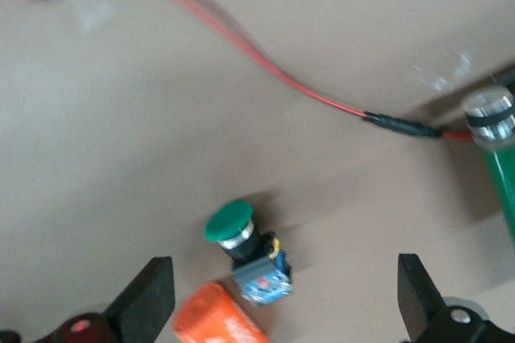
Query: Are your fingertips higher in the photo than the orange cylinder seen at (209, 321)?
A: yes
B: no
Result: A: yes
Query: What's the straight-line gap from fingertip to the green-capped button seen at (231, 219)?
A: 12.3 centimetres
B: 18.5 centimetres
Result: A: 12.3 centimetres
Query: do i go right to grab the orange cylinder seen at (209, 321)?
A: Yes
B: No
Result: B: No
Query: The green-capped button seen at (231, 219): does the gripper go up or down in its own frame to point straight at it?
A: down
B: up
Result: A: down
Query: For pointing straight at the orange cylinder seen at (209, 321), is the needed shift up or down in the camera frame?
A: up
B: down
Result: B: down
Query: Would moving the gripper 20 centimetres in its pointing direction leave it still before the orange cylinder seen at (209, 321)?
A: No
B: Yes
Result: A: No
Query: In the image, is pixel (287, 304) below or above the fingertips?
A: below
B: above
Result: A: below
